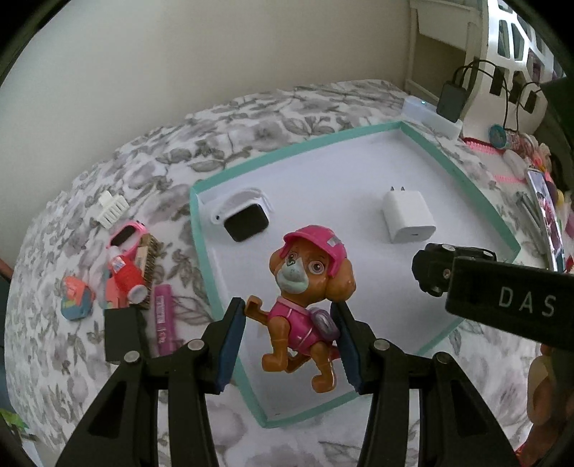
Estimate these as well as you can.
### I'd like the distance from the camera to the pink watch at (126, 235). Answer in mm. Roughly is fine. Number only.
230

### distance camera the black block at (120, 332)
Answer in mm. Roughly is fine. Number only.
143

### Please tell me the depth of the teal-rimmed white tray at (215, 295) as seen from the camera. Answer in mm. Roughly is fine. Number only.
163

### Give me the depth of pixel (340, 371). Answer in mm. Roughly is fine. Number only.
142

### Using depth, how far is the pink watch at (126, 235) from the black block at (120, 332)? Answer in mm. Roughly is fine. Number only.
139

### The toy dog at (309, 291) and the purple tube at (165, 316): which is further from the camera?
purple tube

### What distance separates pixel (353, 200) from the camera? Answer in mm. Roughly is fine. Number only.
215

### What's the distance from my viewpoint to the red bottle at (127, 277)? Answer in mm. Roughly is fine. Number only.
161

